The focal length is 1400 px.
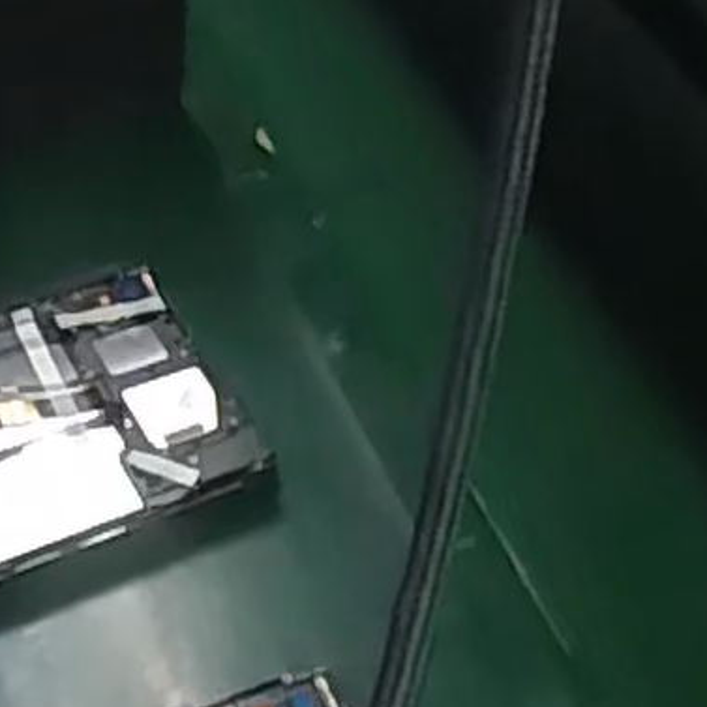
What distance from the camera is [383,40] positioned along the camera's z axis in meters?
0.845

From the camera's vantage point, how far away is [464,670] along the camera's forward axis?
0.604 metres

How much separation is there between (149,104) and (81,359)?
0.156 metres

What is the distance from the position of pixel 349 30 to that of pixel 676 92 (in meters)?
0.503

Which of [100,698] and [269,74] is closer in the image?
[100,698]

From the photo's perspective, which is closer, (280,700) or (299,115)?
(280,700)

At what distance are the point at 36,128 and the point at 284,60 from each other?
6.32 inches

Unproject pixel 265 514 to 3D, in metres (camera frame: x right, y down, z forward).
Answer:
(-0.040, 0.074, 0.637)

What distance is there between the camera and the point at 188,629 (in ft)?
2.060

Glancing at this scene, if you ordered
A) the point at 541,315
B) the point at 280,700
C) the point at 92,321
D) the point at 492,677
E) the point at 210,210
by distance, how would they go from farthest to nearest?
1. the point at 541,315
2. the point at 210,210
3. the point at 92,321
4. the point at 492,677
5. the point at 280,700

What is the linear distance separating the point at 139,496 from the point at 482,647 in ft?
0.544

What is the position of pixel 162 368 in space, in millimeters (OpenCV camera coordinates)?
(-92, 7, 672)

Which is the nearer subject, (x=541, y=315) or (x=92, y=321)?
(x=92, y=321)

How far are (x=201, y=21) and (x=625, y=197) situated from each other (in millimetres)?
514

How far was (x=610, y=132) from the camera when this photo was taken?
124.9cm

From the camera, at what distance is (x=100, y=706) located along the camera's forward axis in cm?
60.9

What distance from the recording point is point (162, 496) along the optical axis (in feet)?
2.049

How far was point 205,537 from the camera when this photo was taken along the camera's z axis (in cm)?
63.2

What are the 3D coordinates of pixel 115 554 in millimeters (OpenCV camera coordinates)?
(-106, 89, 619)

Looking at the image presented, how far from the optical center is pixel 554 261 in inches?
49.03

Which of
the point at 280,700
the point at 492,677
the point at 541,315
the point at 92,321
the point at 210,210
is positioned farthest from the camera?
the point at 541,315

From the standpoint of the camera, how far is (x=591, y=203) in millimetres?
1210

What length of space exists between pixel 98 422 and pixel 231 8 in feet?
0.947
